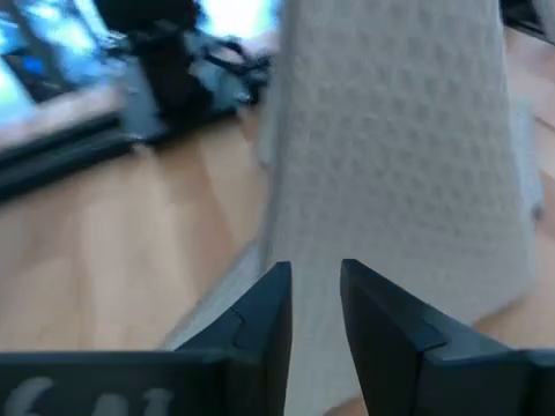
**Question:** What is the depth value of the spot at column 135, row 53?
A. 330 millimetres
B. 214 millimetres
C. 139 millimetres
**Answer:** A

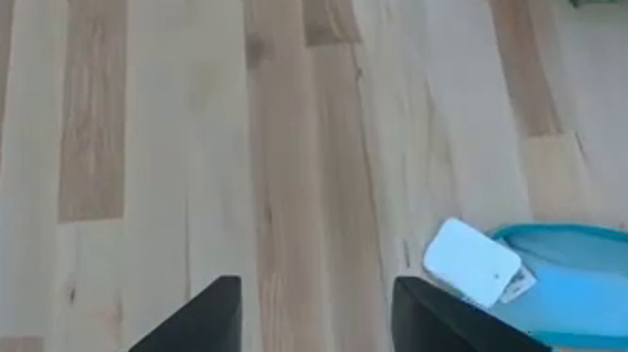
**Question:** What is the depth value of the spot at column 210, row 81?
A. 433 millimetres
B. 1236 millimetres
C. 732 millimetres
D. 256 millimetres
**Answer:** A

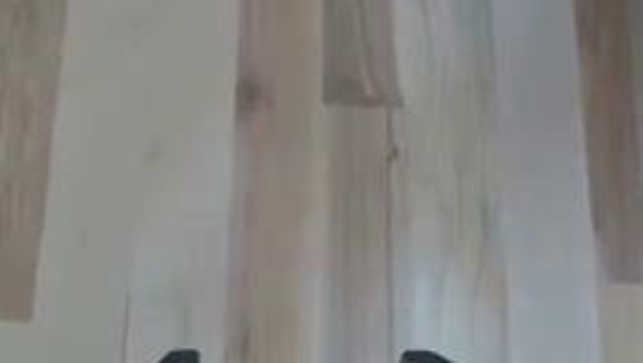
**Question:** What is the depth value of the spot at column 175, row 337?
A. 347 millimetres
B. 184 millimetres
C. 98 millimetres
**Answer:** A

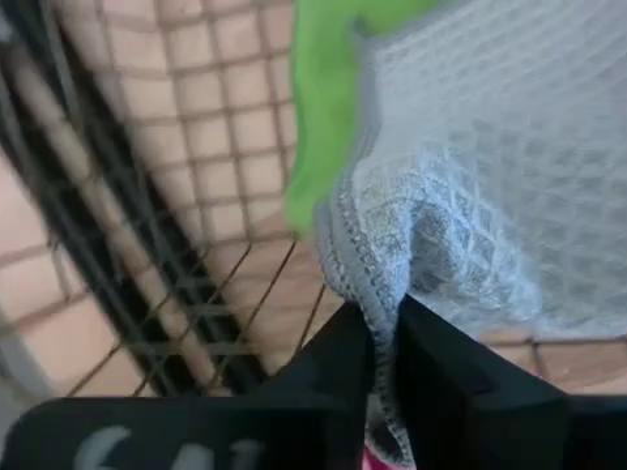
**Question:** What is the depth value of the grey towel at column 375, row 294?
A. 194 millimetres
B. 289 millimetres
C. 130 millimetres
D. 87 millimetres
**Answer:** D

